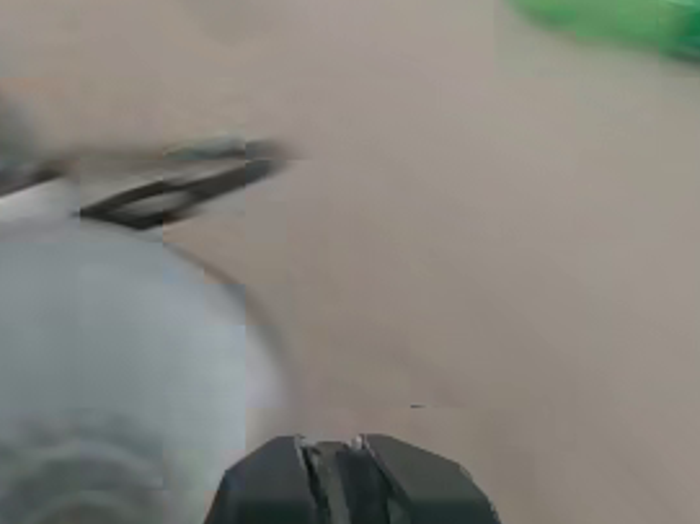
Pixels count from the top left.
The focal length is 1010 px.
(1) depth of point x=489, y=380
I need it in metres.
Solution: 0.365 metres
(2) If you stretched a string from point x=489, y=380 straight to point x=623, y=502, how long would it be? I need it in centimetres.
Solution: 6.6 centimetres
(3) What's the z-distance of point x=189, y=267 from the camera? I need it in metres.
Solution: 0.166 metres
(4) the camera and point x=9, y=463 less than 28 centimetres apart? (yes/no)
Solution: yes
